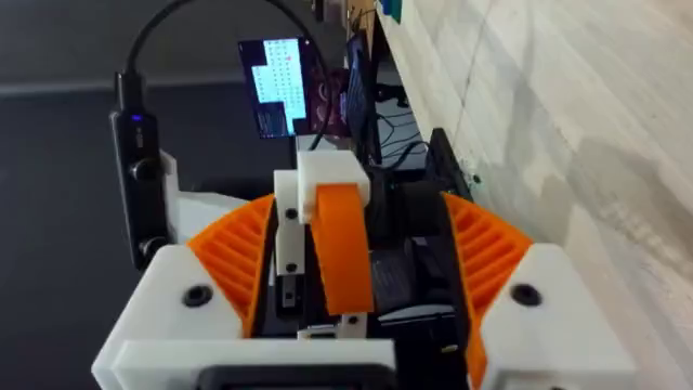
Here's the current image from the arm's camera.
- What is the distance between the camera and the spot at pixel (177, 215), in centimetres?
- 30.8cm.
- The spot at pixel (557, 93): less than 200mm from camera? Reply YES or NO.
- NO.
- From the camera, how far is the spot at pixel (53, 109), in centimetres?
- 303.6cm.
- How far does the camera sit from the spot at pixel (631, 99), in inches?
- 8.2in.
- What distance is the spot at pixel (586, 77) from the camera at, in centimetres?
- 23.9cm.
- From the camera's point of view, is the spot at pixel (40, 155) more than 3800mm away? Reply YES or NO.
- NO.
